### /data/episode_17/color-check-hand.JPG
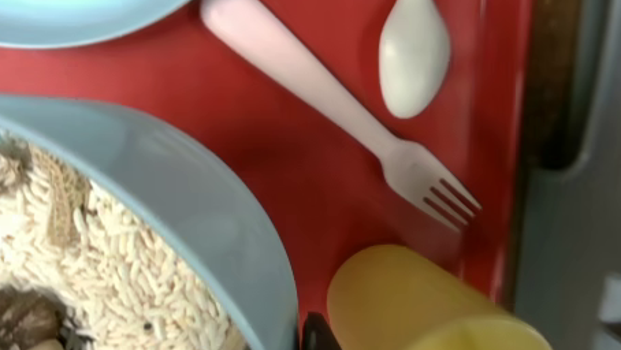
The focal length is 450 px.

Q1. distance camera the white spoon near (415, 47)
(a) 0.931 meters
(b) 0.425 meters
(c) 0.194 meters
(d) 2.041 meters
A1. c

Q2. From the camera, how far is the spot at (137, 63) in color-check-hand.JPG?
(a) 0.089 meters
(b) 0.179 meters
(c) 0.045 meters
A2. b

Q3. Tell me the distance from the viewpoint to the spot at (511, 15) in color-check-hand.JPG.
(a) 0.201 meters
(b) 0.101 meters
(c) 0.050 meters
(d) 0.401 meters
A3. a

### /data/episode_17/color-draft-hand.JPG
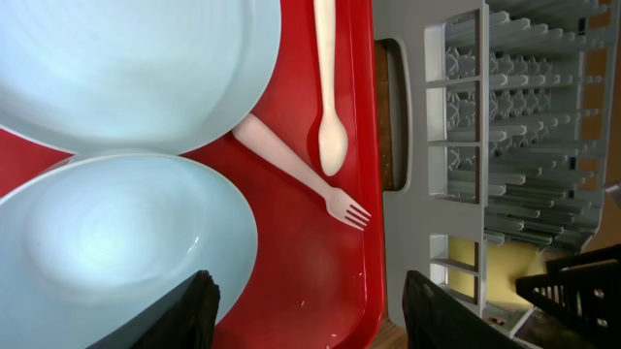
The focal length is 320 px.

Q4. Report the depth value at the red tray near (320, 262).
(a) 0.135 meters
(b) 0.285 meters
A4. b

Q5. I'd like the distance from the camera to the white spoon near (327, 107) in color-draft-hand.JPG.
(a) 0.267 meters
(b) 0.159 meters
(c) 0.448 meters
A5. a

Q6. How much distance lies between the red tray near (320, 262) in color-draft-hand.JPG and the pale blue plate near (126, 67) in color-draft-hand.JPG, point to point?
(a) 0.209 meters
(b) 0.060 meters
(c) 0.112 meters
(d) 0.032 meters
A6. a

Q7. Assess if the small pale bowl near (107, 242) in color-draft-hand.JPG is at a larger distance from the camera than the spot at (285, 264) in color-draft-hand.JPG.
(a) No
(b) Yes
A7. a

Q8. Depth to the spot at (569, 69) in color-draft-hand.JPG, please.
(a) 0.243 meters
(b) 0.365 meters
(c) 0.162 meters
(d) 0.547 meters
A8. d

